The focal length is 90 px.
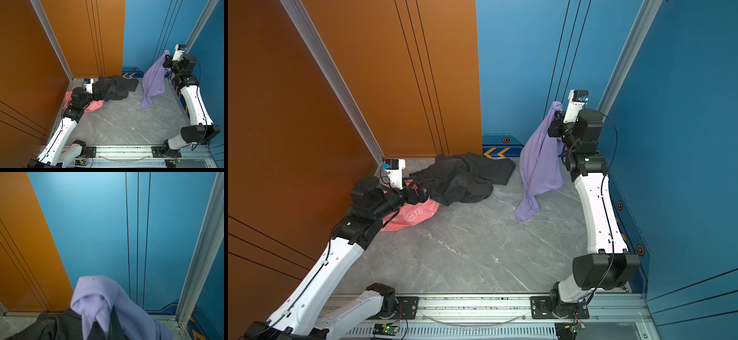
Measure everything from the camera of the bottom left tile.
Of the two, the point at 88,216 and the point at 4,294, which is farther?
the point at 4,294

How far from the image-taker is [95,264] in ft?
1.469

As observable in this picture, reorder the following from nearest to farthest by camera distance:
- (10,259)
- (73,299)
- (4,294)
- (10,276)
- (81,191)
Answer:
(73,299), (81,191), (10,259), (10,276), (4,294)

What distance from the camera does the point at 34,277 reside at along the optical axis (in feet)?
1.667

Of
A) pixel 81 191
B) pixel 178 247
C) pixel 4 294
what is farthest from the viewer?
pixel 4 294

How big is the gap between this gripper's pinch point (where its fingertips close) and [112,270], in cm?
36.5

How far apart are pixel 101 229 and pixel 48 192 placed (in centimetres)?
22.0

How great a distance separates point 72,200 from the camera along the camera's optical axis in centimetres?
32.4

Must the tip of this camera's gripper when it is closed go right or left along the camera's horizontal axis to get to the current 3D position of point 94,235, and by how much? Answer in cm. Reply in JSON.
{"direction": "left", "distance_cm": 6.7}

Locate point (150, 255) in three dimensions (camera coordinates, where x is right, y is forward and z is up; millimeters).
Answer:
(164, 411, 4)

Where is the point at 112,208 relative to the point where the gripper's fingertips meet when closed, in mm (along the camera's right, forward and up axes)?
(7, 236, 207)

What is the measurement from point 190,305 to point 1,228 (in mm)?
927

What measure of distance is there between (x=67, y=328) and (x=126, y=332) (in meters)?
0.588

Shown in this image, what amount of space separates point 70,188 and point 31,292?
24.44 inches

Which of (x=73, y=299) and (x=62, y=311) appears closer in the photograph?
(x=73, y=299)

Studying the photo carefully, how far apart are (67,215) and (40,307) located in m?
0.650

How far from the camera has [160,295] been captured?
0.517 m

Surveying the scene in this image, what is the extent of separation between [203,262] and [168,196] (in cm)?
26.6

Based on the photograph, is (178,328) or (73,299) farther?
(178,328)

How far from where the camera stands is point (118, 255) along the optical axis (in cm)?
41.8

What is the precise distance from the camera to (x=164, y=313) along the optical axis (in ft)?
1.898

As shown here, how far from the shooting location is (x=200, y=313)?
0.437m

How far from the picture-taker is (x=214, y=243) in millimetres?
333

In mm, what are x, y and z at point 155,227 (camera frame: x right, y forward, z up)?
(158, 357, 100)

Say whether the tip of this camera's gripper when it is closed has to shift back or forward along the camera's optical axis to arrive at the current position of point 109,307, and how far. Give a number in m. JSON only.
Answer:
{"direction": "back", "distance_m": 0.029}

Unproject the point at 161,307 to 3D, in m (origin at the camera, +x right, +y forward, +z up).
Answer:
(0.278, 0.559, -0.272)

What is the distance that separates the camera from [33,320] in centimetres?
59.4
